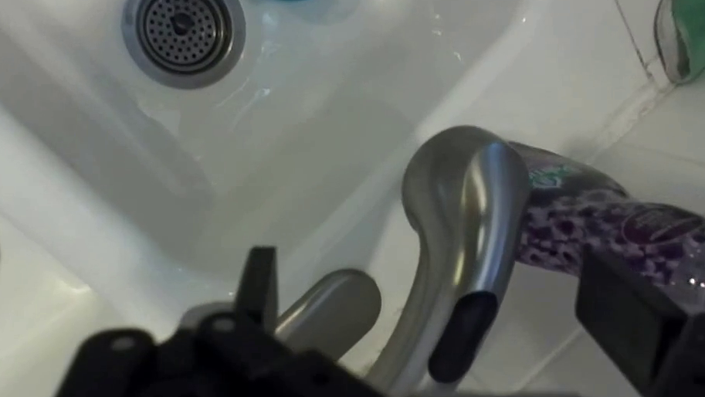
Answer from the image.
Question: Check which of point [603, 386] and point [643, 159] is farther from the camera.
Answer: Point [643, 159].

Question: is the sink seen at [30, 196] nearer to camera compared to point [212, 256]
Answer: Yes.

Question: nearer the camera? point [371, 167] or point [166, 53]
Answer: Point [371, 167].

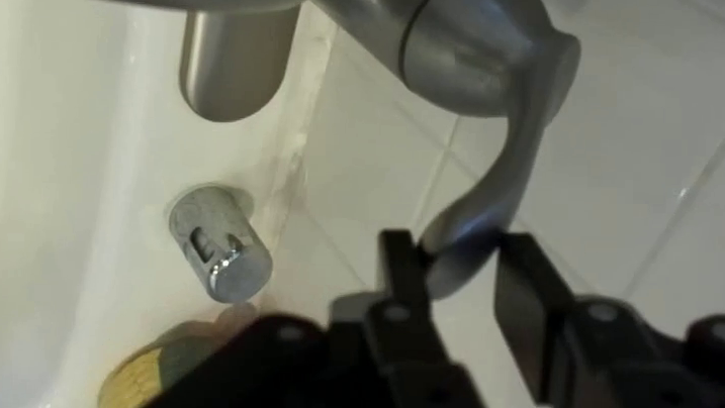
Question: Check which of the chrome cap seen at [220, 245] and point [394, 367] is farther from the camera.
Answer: The chrome cap seen at [220, 245].

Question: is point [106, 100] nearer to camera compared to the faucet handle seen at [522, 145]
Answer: No.

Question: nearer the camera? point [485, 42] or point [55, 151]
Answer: Point [485, 42].

